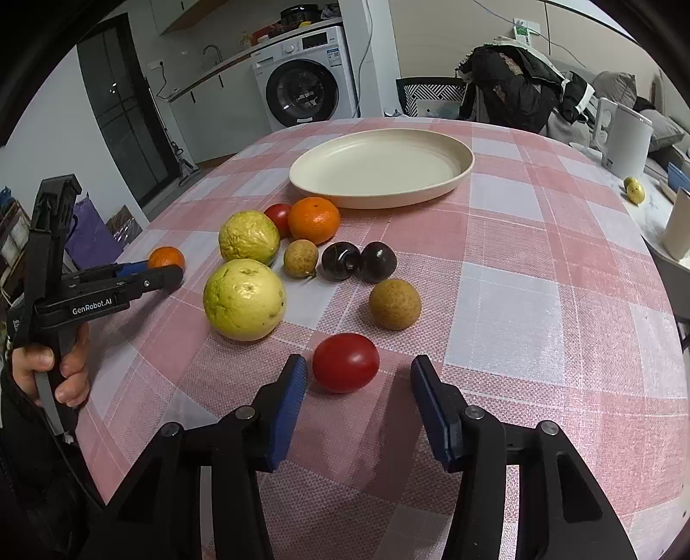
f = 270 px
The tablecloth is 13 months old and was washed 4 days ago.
Give the depth of the washing machine at column 308, row 93 relative to the camera.
Roughly 144.1 centimeters.
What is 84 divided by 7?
It's 12.
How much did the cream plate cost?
Can't tell from the photo.
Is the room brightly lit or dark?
Brightly lit.
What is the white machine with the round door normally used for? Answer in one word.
Laundry
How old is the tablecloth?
The tablecloth is 13 months old.
